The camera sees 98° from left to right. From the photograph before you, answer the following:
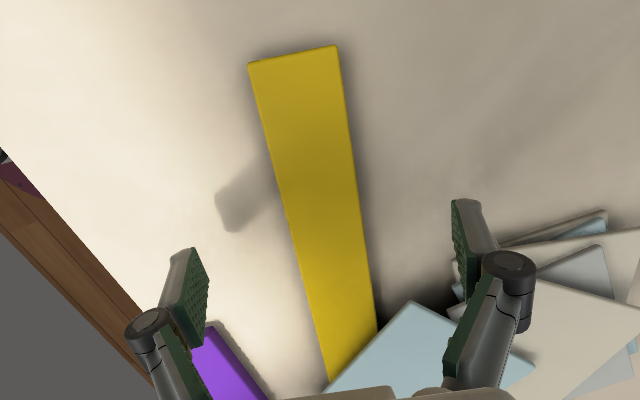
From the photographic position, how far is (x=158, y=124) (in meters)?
0.156

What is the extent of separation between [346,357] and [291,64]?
205 millimetres

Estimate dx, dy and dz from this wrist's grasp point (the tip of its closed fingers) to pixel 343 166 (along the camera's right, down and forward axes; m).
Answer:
(0.011, -0.042, -0.001)

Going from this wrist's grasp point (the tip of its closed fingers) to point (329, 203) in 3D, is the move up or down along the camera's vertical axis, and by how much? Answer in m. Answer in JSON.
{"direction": "up", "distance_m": 0.021}

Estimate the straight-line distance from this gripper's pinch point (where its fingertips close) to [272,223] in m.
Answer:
0.041

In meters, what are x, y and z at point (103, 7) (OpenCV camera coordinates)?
(-0.103, -0.092, 0.134)

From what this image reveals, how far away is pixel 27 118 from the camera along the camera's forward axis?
15.3 cm

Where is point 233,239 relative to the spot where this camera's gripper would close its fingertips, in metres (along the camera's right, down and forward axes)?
(-0.059, 0.003, 0.029)

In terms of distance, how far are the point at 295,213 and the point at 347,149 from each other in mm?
48

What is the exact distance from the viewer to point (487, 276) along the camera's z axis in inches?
3.68

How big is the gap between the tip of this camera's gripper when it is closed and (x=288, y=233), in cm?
3.6

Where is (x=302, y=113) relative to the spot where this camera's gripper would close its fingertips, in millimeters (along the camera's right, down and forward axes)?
(-11, -68, -12)

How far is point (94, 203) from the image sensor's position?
17.4 cm

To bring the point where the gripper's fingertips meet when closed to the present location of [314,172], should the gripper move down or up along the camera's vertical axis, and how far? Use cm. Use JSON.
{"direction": "up", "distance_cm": 3.9}

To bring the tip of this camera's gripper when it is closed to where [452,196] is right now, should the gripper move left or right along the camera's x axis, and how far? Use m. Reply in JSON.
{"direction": "right", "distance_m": 0.081}

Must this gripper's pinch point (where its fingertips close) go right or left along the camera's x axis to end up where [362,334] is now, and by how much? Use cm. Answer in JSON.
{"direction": "right", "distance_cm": 2.9}

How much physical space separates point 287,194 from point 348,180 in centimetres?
3.6

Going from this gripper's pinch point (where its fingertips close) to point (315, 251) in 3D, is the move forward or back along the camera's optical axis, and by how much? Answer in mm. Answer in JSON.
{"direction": "forward", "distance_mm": 21}

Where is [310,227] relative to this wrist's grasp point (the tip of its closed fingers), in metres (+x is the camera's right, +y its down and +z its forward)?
(-0.007, -0.007, 0.014)

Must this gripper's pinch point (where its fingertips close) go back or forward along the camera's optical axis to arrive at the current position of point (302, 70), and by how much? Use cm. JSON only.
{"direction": "back", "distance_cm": 2.0}
